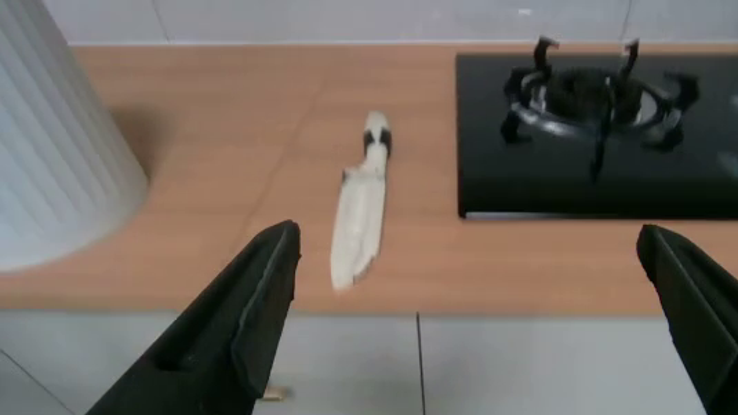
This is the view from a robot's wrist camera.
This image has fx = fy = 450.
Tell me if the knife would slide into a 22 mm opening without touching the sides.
No.
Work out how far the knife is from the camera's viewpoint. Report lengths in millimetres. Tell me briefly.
The range from the camera to the knife is 391 mm.
